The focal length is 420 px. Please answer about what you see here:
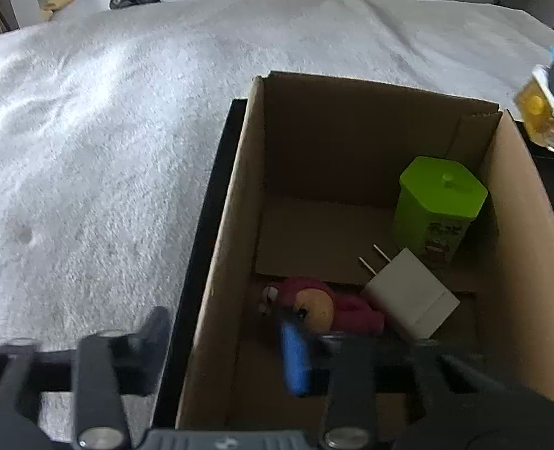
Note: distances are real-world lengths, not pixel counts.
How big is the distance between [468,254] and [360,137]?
0.10 metres

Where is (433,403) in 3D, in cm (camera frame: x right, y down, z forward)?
(3.0, 3.3, 7.0)

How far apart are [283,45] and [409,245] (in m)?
0.34

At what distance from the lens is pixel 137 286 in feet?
0.79

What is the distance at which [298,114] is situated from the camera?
0.23m

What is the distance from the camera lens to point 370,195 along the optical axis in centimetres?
26.8

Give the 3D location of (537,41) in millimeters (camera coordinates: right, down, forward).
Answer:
(404, -267, 500)

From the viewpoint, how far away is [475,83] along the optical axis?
16.60 inches

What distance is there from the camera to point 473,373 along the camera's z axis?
8.4 centimetres

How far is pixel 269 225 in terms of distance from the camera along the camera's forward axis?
0.26 meters

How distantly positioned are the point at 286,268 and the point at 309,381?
0.15 metres

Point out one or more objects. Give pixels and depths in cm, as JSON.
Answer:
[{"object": "white plug adapter", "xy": [411, 300], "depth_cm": 21.1}, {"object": "cardboard box", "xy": [529, 235], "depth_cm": 17.8}, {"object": "pink doll", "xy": [315, 306], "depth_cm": 19.8}, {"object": "bed", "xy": [33, 156], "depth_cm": 33.1}, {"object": "green canister", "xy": [439, 213], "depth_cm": 21.0}]

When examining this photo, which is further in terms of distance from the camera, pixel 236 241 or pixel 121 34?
pixel 121 34

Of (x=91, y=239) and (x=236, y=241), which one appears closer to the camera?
(x=236, y=241)

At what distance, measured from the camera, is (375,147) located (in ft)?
0.79

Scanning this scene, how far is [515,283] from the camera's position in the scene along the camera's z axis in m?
0.19

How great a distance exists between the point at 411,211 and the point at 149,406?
172mm
